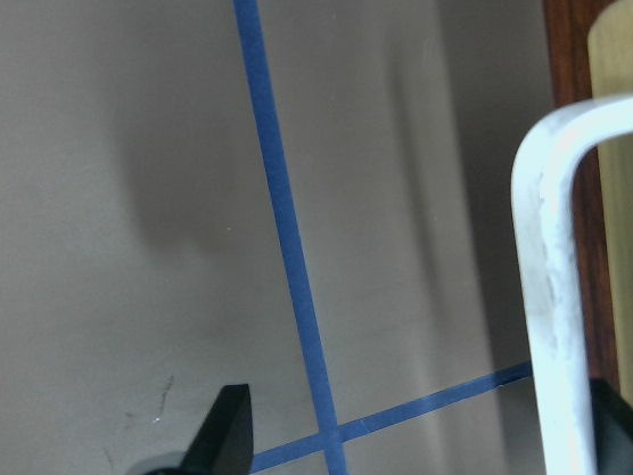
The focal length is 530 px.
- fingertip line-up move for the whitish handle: 33 millimeters to the right / 75 millimeters up
